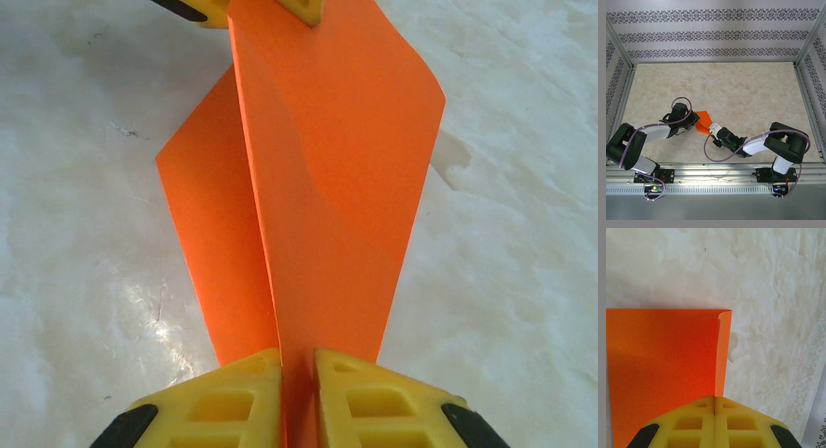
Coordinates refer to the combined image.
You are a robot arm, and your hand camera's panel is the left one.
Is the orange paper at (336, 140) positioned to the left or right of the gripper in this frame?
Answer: I'd say right.
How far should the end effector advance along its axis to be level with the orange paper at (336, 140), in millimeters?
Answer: I'd say 53 millimeters.
